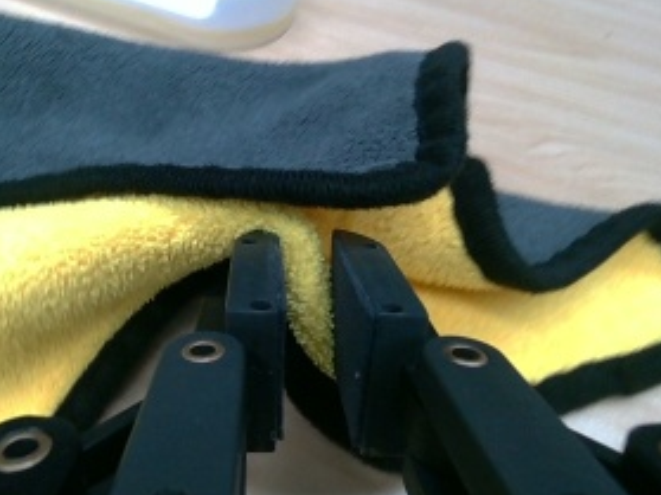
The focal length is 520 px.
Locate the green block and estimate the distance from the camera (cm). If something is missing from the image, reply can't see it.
can't see it
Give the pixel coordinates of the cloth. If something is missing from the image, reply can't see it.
<58, 103>
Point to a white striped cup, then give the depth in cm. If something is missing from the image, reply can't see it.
can't see it
